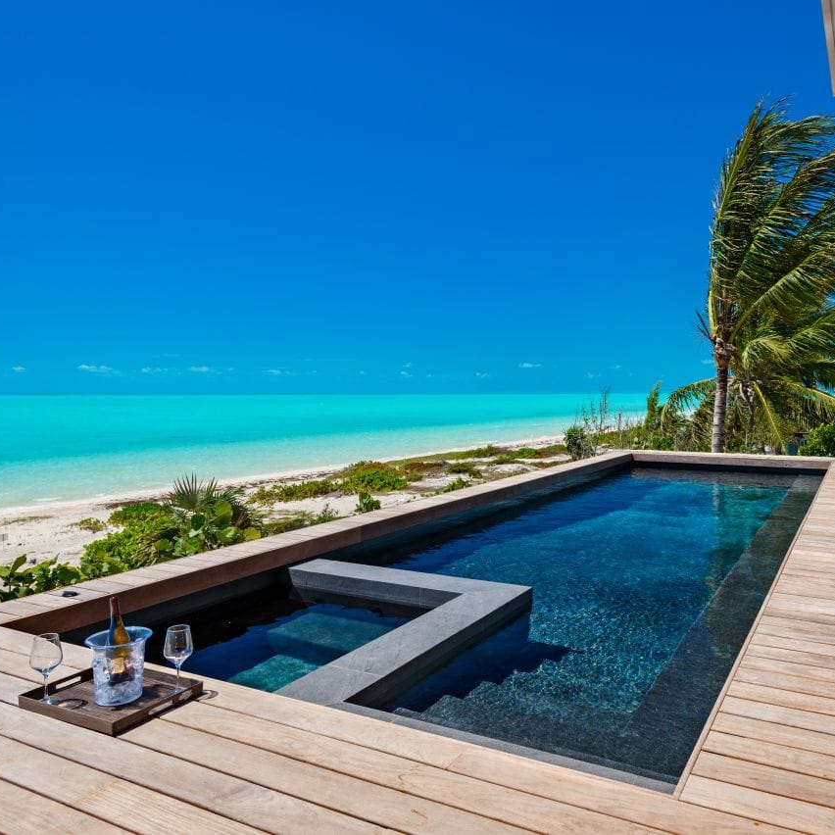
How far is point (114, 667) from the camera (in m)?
1.889
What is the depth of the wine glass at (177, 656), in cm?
200.6
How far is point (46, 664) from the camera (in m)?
1.884
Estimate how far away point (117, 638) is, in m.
1.897
